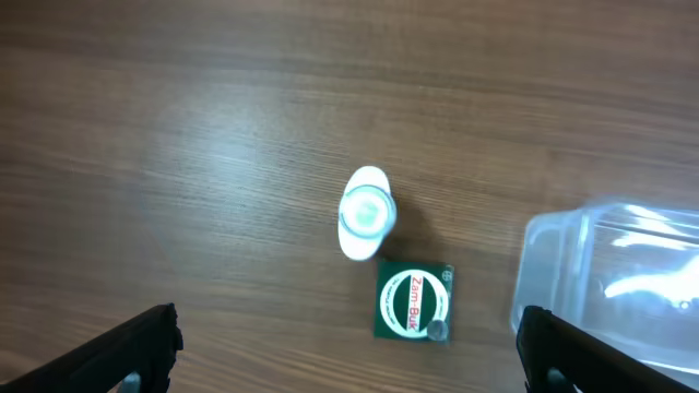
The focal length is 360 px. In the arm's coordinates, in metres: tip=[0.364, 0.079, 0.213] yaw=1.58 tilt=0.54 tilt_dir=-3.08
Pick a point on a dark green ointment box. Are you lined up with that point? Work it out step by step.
Dark green ointment box: pixel (413, 285)
Where the gripper would land: (357, 255)
Offset right in the picture ≈ 0.046 m
Offset up in the picture ≈ -0.021 m
Picture right, in the arm's axes = (cos(yaw), sin(yaw)) = (cos(1.58), sin(1.58)) = (-0.009, 1.000)
Picture up, in the arm's axes = (-sin(yaw), cos(yaw)) = (-1.000, -0.009)
Move = offset right * picture right + offset up * picture up = 0.046 * (-0.009, 1.000) + (-0.021) * (-1.000, -0.009) = (0.021, 0.046) m
New position = tip + move = (0.364, 0.079) + (0.021, 0.046) = (0.385, 0.125) m
Distance to move = sqrt(0.021^2 + 0.046^2) = 0.051 m
Lined up (within 0.02 m)? 0.051 >= 0.02, so no
